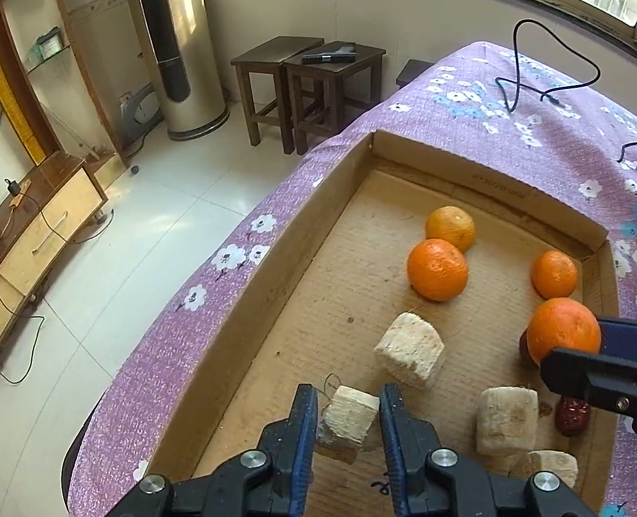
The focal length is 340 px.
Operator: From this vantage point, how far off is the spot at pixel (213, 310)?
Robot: The depth is 202 millimeters.
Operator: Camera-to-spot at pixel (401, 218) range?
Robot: Roughly 232 millimeters from the viewpoint.
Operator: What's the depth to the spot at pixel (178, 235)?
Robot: Close to 1294 millimeters.
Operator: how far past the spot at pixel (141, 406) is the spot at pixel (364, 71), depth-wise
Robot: 1158 millimeters.
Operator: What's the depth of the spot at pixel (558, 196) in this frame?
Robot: It's about 261 millimeters away.
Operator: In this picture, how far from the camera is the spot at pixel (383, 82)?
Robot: About 1373 millimeters from the camera.
